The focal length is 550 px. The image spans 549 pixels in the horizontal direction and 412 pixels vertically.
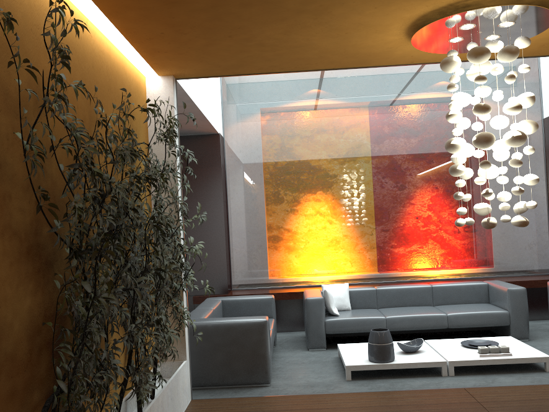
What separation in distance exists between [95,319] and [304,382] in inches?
138

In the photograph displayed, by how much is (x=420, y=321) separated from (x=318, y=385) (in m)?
2.01

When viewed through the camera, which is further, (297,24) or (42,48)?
(297,24)

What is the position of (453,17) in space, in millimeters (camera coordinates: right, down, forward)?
(1225, -1288, 3779)

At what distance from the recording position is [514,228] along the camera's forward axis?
8.52 metres

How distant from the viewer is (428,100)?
8.63 m

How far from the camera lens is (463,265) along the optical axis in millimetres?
8522

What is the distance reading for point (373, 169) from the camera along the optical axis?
28.3 ft

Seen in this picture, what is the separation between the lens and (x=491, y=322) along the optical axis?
6.74 metres

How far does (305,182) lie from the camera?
8650mm

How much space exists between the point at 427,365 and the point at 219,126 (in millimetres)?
4678

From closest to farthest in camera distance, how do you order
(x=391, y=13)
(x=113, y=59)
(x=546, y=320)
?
(x=391, y=13), (x=113, y=59), (x=546, y=320)

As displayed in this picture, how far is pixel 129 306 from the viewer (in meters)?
3.05

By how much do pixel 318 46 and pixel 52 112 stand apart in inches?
101

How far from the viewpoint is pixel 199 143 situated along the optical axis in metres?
8.24

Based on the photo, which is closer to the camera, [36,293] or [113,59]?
[36,293]

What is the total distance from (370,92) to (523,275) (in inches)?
145

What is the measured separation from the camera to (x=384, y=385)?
522 centimetres

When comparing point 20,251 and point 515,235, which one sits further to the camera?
point 515,235

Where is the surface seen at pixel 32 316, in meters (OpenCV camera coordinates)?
(-1.16, 0.53, 2.63)

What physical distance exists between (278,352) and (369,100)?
4.19 metres

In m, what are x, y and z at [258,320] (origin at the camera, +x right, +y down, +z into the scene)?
(-0.16, 1.13, 5.42)

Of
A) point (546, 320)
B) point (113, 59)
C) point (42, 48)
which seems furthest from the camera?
point (546, 320)
